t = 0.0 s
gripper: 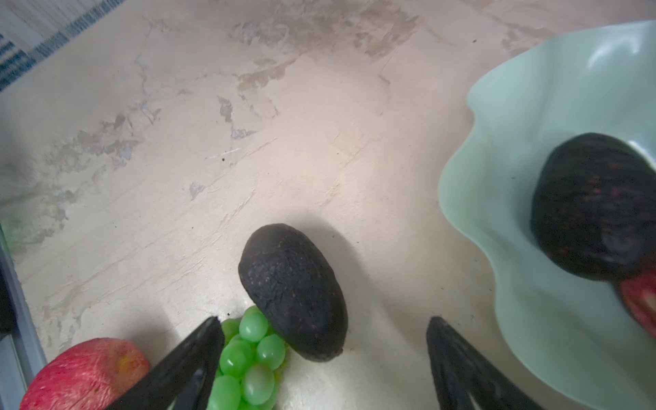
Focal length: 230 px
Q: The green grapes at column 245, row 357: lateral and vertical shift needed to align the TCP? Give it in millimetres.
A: 46 millimetres left and 52 millimetres down.
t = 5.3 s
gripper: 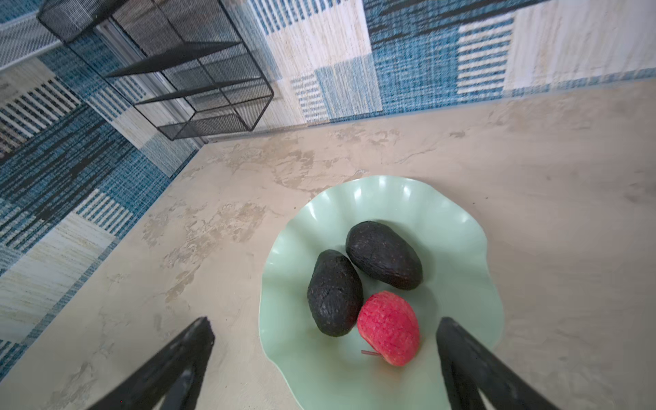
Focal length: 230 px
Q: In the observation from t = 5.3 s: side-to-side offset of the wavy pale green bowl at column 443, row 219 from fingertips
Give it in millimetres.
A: 119 millimetres right.
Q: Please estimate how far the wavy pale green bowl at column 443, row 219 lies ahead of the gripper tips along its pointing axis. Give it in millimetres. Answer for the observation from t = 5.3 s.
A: 132 millimetres.
